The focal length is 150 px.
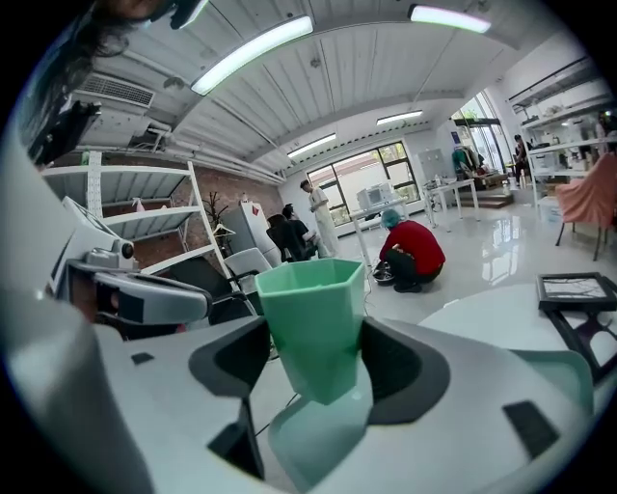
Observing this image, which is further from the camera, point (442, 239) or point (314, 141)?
point (314, 141)

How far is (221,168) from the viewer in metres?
2.36

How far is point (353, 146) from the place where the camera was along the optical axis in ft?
12.79

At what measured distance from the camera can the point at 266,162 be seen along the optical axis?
3.49 metres

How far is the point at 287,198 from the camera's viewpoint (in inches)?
184.23

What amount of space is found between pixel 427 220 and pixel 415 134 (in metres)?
2.92

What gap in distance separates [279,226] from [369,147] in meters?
4.15

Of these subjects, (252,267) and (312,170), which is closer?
(252,267)

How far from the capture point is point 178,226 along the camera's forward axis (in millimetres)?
1390

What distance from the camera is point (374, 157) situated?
404.7cm

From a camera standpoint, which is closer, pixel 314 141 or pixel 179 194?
pixel 179 194

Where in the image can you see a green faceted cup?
(313, 324)

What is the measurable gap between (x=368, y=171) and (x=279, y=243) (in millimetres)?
3920

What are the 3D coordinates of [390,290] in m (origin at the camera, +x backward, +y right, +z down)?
(-1.291, 0.773, 0.425)

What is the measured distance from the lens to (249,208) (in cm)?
212.6

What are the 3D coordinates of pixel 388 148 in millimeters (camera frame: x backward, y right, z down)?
(-3862, 2463, -3197)

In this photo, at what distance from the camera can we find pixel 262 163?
3.48m

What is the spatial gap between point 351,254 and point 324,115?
2847mm
